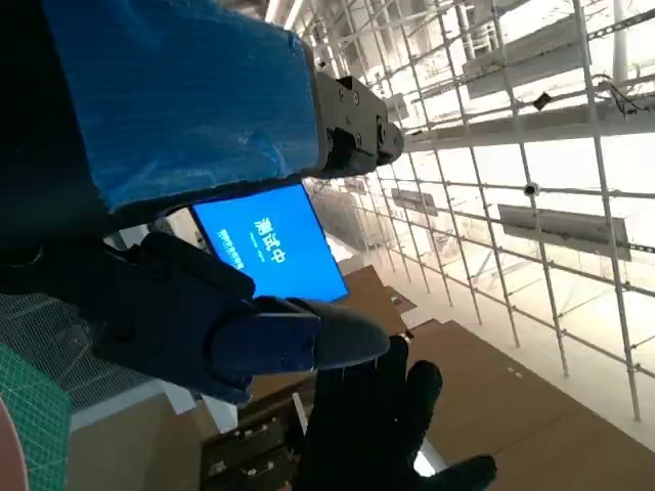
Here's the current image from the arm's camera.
Check whether the spot at pixel column 490, row 137 lies at a greater depth than the spot at pixel column 466, row 310. Answer yes or no.

No.

I need to know: is the spot at pixel column 484, row 86 over 20 ft from the camera? Answer yes or no.

No.

Checking: how far is the spot at pixel column 246, row 220 from my camera right now (feet)? Roughly is fine.

4 ft.

